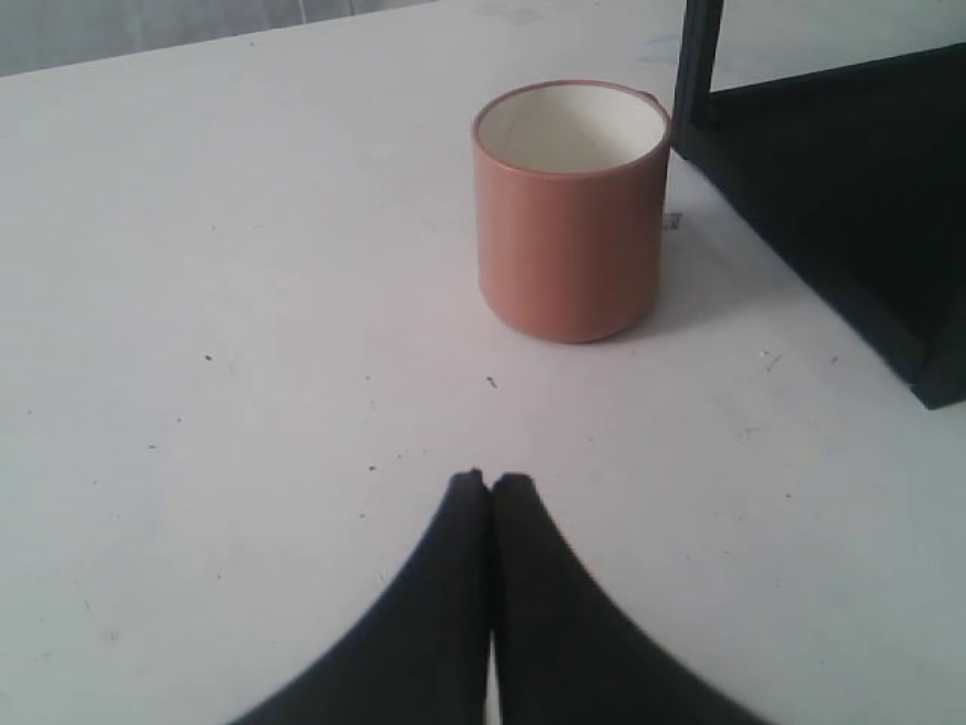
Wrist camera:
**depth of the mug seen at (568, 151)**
approx. 34.7 cm

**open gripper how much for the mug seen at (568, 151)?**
approx. 7.5 cm

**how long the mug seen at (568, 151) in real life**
approx. 11.5 cm

